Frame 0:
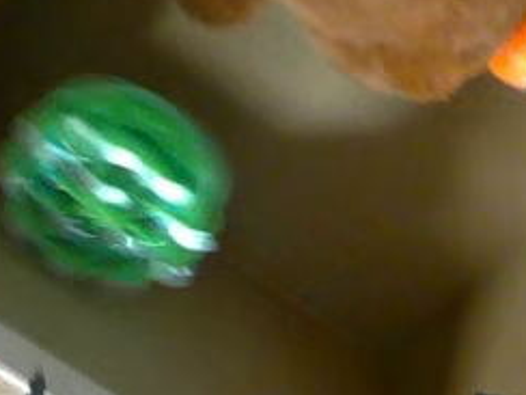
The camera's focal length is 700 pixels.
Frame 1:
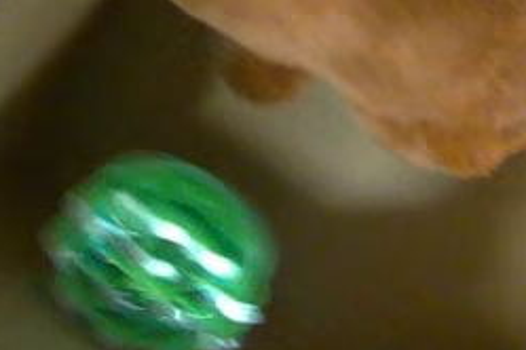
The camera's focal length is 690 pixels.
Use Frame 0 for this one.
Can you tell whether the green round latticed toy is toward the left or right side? Left.
